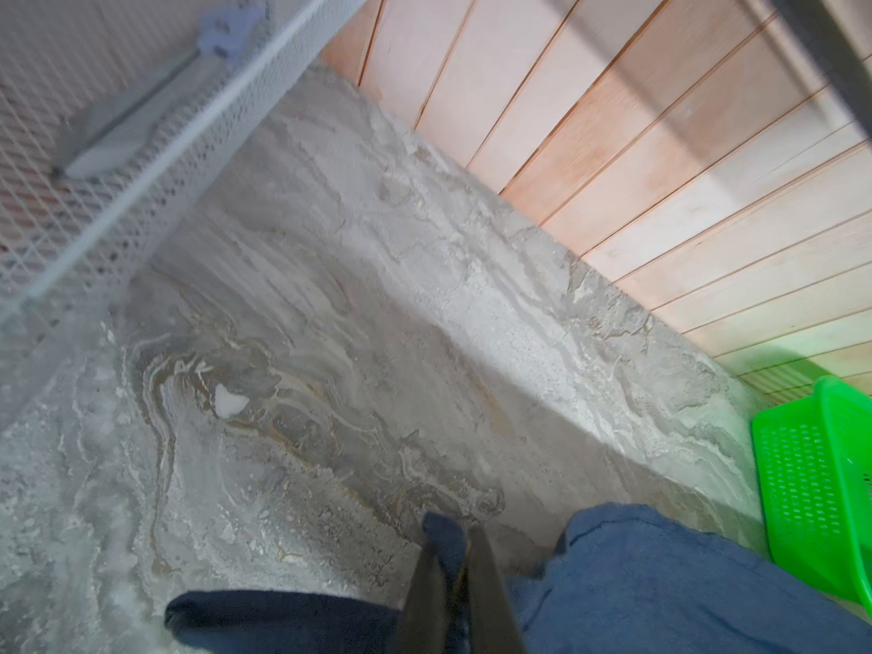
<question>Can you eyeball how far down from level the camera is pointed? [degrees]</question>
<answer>approximately 59°</answer>
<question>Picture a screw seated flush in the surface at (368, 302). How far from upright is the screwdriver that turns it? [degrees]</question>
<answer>approximately 0°</answer>
